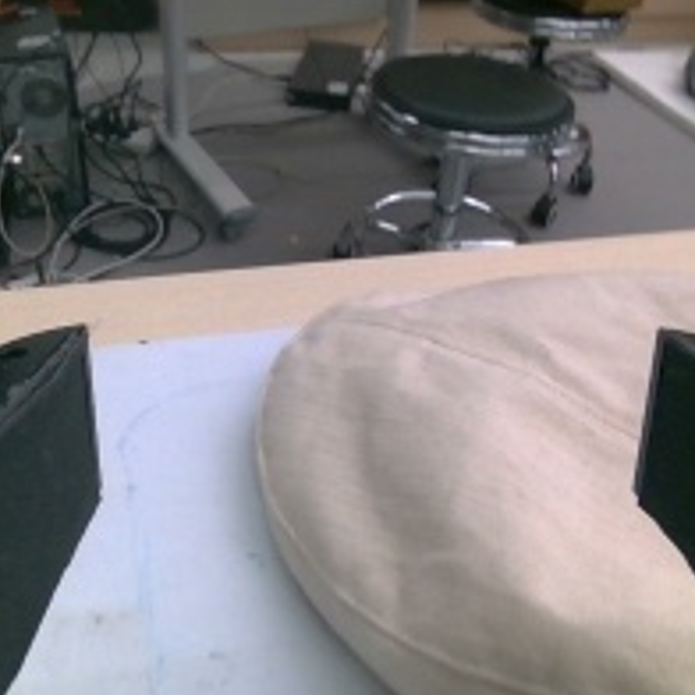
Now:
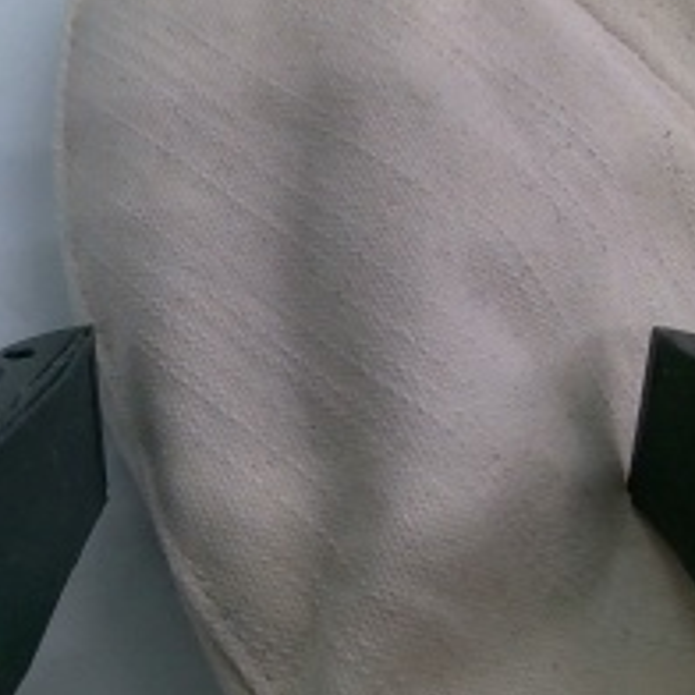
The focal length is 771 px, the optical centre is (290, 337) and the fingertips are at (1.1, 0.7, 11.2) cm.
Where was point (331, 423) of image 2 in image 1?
[409, 572]
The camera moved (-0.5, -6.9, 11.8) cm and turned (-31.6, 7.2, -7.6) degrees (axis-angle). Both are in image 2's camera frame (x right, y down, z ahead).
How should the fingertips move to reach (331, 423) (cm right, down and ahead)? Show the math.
In image 1: (409, 572)
Lens distortion: small
With the camera's turn undone = (409, 572) rotated by (31.6, -7.2, 7.6) degrees = (305, 143)
Parallax in y = 143 - 423 = -280 px
Pixels from centre = 143 - 337 = -194 px
Depth = (focal length × move down - pixels from centre × move ahead) / parallax = (771 × (-6.9) - (-194) × 11.8) / (-280) = (-5319.9 - (-2289.2)) / (-280) = -3030.7 / (-280) = 10.8 cm
Right of the camera = (x - centre x) × depth / focal length = (331 - 290) × 10.8 / 771 = 0.6 cm
Down from the camera = (y - centre y) × depth / focal length = (423 - 337) × 10.8 / 771 = 1.2 cm
Offset = (right, down, depth) - fingertips = (0.6, 1.2, 10.8) - (1.1, 0.7, 11.2) = (-0.5, 0.5, -0.4) cm
Would the fingertips close on that exact spot? yes
